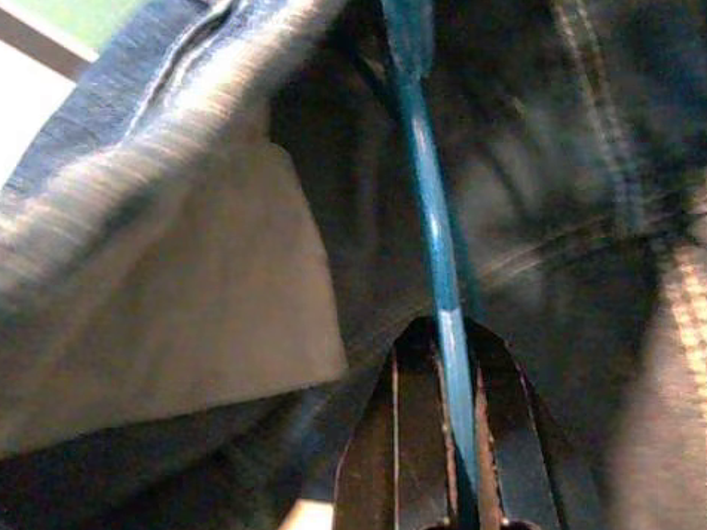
(1) I'd like the distance from the camera to the spot at pixel 467,377. (Unit: cm)
Solution: 8.3
(2) please estimate depth for the spot at pixel 443,521
(Unit: cm)
Solution: 6.6
(3) Say the depth of the spot at pixel 516,463. (Unit: cm)
Solution: 7.2
(4) distance from camera to the spot at pixel 476,486? (Unit: cm)
Solution: 7.2
(5) What's the depth to the spot at pixel 532,414? (Unit: cm)
Solution: 7.8
(6) the camera and the spot at pixel 379,509 less than 16 centimeters apart?
Solution: Yes
